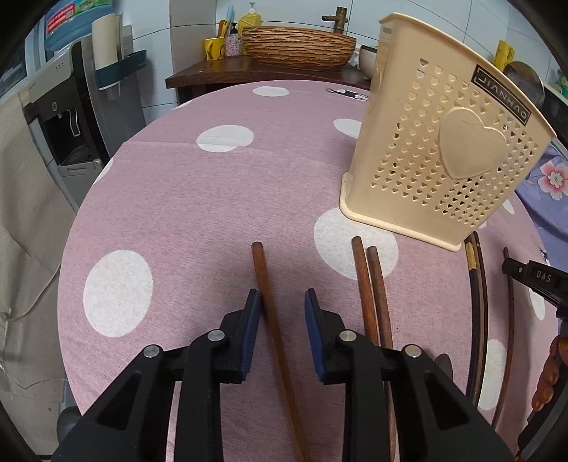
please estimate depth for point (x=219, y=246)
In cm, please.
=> Its depth is about 15.0 cm.
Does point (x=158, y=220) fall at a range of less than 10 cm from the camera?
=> no
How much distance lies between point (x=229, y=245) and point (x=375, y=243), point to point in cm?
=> Best guess: 11.1 cm.
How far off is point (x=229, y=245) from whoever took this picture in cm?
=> It's about 15.1 cm away.
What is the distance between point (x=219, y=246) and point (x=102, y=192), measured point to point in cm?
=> Estimated: 16.6 cm.
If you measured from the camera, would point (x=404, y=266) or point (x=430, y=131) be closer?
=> Point (x=430, y=131), I think.
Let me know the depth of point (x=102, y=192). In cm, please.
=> Maybe 17.4 cm.
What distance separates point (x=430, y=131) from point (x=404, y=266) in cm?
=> Straight line: 10.2 cm.
